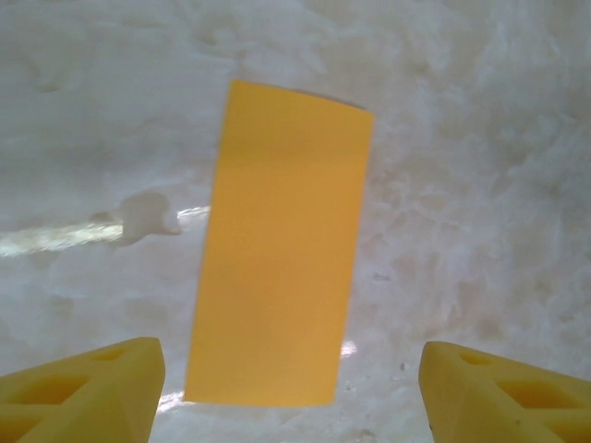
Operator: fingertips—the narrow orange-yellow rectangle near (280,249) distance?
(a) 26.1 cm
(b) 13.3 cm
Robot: b
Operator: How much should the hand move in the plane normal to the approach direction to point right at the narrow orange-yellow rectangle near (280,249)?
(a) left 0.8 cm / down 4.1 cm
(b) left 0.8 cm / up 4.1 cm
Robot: a
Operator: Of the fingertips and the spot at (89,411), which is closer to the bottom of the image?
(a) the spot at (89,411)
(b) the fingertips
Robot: a
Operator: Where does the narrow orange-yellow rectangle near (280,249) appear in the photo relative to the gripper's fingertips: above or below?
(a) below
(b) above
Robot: b
